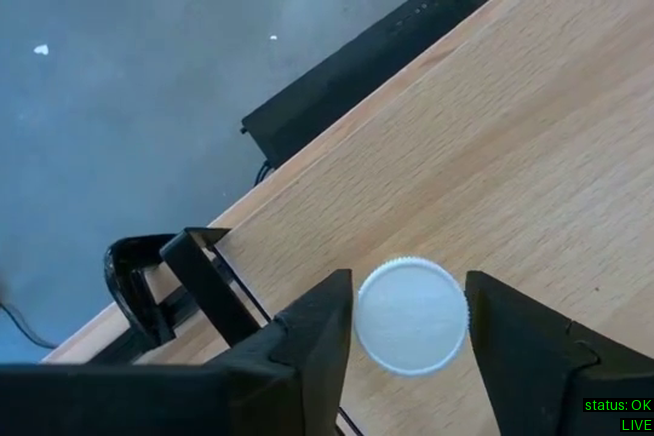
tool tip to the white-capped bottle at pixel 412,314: 2 centimeters
